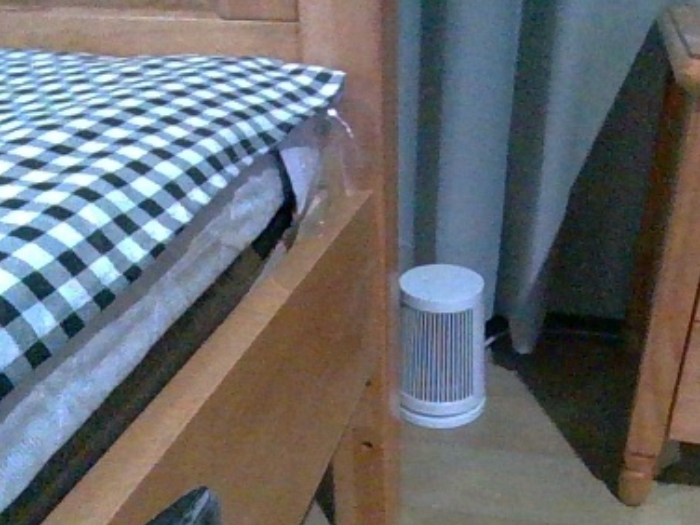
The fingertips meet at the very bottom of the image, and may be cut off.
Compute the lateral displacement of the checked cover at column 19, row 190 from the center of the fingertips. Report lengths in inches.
Centering the tool tip on the checked cover at column 19, row 190 calls for a sideways translation of 7.0 in to the left.
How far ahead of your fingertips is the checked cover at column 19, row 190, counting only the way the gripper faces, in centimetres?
Ignoring sideways offset, the checked cover at column 19, row 190 is ahead of the fingertips along the gripper's pointing direction by 21.0 cm.
